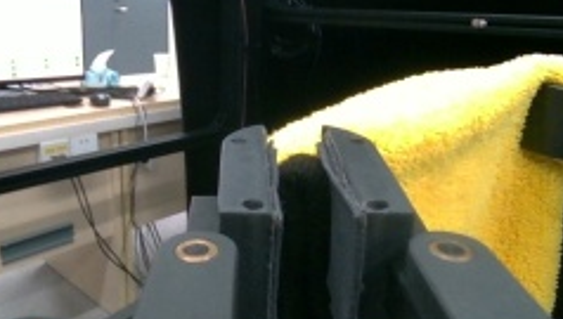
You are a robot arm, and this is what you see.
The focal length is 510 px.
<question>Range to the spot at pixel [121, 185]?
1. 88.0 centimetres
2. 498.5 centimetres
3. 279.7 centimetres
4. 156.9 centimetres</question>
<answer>4.</answer>
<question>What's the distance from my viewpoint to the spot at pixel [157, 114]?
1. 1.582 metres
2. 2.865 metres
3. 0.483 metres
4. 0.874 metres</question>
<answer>1.</answer>
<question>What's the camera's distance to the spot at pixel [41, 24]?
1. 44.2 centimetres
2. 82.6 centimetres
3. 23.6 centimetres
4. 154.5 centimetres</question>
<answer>4.</answer>
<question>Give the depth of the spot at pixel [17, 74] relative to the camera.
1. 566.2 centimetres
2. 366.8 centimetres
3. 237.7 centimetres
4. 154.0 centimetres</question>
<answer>4.</answer>
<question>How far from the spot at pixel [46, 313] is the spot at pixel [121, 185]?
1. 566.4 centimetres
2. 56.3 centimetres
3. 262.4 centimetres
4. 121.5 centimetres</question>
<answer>2.</answer>
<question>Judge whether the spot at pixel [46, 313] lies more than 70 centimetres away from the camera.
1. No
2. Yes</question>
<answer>2.</answer>
